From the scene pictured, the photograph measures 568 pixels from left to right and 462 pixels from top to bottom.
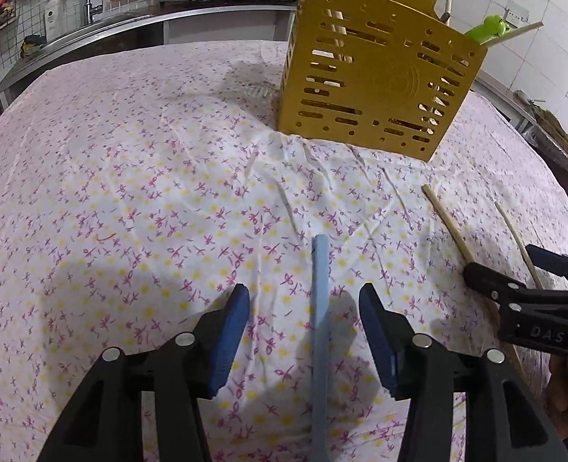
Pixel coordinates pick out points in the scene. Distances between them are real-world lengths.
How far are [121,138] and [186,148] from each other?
63 mm

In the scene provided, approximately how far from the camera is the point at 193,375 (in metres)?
0.066

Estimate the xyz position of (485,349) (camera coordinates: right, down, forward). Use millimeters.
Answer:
(125, 76, 116)

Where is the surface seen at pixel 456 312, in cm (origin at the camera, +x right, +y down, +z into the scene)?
(10.5, 5.1, 13.0)

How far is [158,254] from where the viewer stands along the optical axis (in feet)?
0.417

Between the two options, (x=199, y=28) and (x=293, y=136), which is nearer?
(x=293, y=136)

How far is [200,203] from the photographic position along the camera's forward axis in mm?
150

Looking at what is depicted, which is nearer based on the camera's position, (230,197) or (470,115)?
(230,197)

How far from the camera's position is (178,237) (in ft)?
0.442

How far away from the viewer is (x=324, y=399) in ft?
0.321

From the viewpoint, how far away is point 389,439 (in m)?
0.086

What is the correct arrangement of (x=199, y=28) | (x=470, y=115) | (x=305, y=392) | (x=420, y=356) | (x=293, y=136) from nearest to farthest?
(x=420, y=356)
(x=305, y=392)
(x=293, y=136)
(x=470, y=115)
(x=199, y=28)

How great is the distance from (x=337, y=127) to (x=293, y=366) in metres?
0.176

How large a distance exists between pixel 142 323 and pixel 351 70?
7.96 inches

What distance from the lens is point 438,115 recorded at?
0.596 ft

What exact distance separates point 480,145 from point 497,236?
177 millimetres

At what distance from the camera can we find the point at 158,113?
0.196 meters

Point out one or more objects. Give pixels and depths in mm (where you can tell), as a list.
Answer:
- tiled wall [558,41]
- flowered tablecloth [134,193]: 146 mm
- sink [116,20]
- green utensil [488,28]
- gold perforated utensil holder [380,79]: 162 mm
- chopsticks [448,219]: 172 mm
